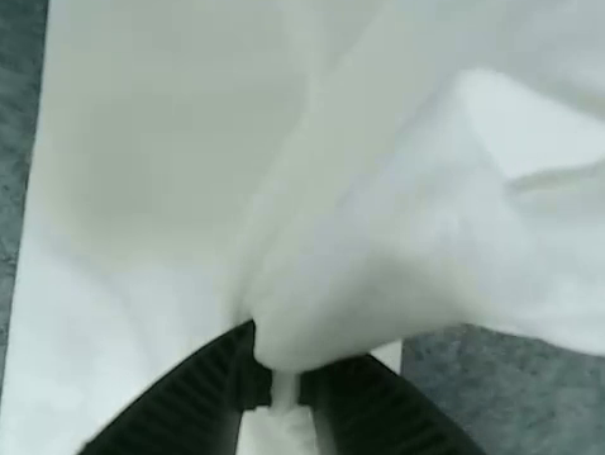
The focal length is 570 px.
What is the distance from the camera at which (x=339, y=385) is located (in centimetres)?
11.2

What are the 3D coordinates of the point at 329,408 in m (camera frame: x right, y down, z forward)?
(0.005, 0.034, 0.107)

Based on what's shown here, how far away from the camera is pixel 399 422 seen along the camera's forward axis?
99 mm

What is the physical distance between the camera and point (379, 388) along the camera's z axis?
0.358 feet

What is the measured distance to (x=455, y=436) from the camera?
94 mm

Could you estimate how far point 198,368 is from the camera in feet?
0.372

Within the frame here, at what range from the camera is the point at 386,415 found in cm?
10.2

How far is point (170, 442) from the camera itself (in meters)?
0.095

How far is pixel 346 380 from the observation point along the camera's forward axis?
11.3 cm

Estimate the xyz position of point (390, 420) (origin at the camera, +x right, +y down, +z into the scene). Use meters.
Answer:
(0.015, 0.033, 0.100)

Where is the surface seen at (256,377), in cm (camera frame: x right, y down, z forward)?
(-1.0, 3.2, 12.4)

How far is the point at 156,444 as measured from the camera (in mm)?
94

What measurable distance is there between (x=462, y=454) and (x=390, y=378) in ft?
0.077

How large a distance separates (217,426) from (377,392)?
0.030 metres
